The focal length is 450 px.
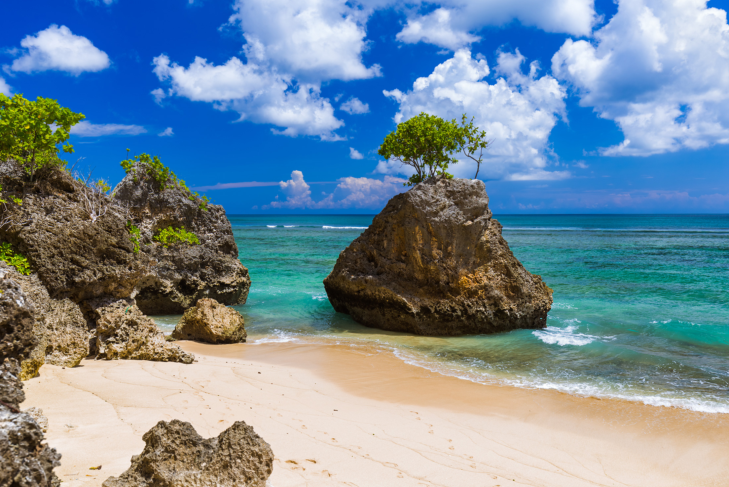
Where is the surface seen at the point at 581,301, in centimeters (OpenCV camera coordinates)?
(807, 217, 1685)

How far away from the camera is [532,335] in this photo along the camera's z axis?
11799 millimetres

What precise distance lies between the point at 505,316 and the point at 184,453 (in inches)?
400

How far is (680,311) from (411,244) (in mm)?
9894

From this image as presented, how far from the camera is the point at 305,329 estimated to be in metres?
12.5

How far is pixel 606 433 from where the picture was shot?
20.6 feet

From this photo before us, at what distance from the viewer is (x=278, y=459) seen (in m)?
4.26

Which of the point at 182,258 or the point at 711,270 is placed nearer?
the point at 182,258

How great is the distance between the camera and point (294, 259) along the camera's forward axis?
30406mm

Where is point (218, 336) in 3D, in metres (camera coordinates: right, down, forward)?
(-3.30, 2.11, 10.28)

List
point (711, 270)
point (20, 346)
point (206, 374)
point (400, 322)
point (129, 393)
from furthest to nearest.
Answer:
point (711, 270)
point (400, 322)
point (206, 374)
point (129, 393)
point (20, 346)

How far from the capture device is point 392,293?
12.2m

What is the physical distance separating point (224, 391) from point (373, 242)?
7.33 meters

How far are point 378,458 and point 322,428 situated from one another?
0.95 meters

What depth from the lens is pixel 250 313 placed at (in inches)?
563

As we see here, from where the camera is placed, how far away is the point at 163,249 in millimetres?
13611

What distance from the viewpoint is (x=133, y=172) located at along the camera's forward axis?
1331 cm

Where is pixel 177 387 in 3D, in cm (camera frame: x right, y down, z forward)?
(-265, 204, 647)

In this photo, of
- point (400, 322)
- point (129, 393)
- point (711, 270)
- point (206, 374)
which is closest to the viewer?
point (129, 393)

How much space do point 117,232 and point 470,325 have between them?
8.50 meters

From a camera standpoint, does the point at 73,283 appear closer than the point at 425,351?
Yes

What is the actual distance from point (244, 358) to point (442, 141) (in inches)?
312
